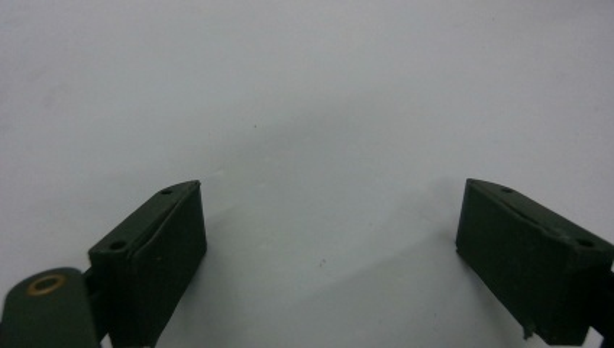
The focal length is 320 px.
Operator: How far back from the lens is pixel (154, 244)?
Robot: 0.065 m.
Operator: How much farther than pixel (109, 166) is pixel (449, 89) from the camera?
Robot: 0.021 m.
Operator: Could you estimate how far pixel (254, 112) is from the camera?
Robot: 0.131 m.
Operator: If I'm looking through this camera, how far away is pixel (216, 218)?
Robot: 0.110 m.
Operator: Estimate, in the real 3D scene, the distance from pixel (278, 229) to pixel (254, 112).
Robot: 0.052 m.
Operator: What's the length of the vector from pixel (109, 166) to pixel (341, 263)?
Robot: 0.093 m.
